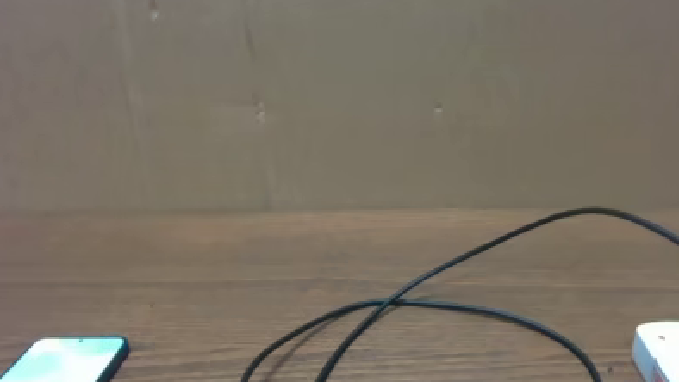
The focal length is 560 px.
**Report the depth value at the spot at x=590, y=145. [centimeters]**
Looks like 58.3 centimeters.

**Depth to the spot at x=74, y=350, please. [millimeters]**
420 millimeters or so.

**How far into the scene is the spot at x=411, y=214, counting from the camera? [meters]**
About 0.626 meters from the camera.

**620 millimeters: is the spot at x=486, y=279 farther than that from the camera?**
no

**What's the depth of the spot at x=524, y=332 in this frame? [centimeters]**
40.8 centimeters or so.

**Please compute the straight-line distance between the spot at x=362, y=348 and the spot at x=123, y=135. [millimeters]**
Just about 407 millimeters.

